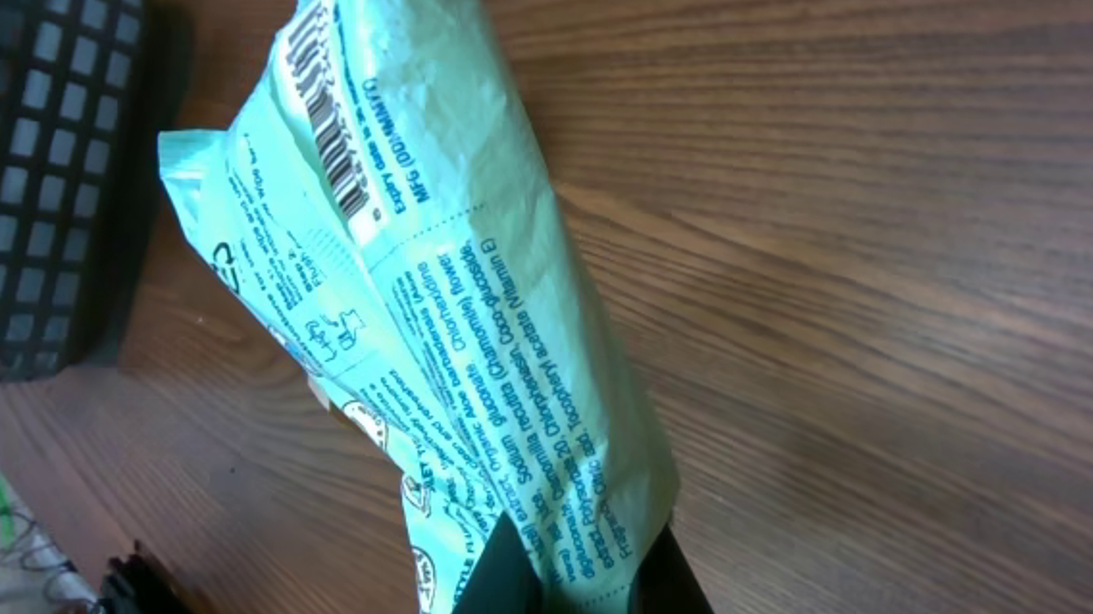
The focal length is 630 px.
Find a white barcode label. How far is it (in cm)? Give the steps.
Pixel: (308, 56)
Endpoints: (302, 18), (362, 243)
Size in the image = sqrt((362 - 302)^2 + (243 - 18)^2) = 233 px
Actual size: about 2.8 cm
Distance from the camera = focal length * actual size / size in the image = 630 * 2.8 / 233 = 7.6 cm
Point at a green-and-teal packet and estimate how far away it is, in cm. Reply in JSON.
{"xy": [368, 206], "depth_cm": 6.8}
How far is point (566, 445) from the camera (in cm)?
6.9
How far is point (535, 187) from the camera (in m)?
0.068
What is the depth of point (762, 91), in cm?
28.4
